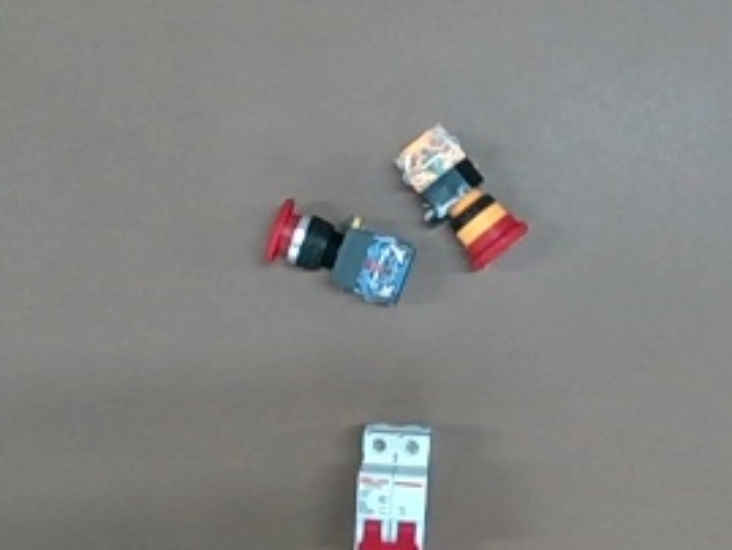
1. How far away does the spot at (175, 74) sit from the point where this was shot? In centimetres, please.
About 60.2 centimetres
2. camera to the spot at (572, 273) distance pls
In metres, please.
About 0.588 metres
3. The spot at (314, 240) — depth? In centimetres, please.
About 57.0 centimetres
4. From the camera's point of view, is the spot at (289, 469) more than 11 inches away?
Yes
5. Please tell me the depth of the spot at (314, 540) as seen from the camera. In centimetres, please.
About 60.6 centimetres
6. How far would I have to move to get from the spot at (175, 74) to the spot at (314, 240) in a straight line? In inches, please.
About 5.0 inches
